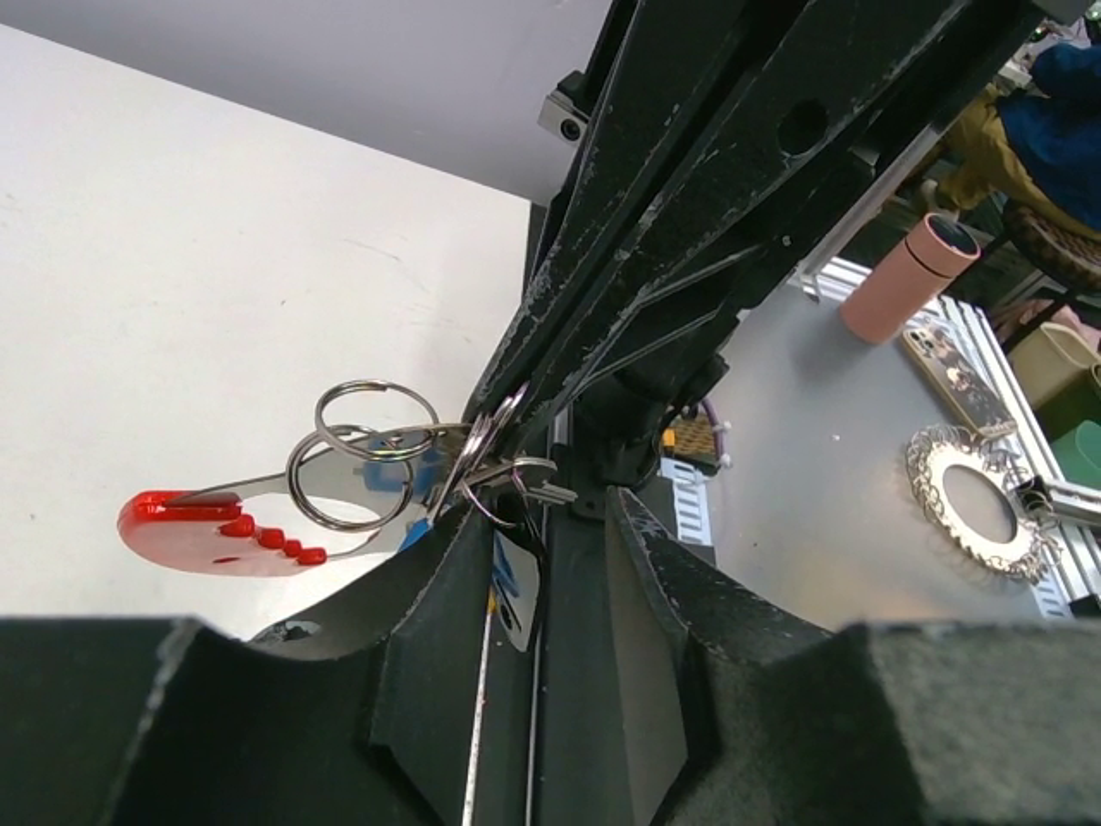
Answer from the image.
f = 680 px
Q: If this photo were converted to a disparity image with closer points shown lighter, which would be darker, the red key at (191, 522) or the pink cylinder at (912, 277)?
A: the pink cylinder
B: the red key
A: A
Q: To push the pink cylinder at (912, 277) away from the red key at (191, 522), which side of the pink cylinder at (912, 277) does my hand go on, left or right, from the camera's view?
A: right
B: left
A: B
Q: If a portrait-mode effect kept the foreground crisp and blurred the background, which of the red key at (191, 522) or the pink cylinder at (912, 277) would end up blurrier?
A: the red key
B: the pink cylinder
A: B
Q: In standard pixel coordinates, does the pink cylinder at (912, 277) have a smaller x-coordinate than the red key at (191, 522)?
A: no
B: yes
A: A
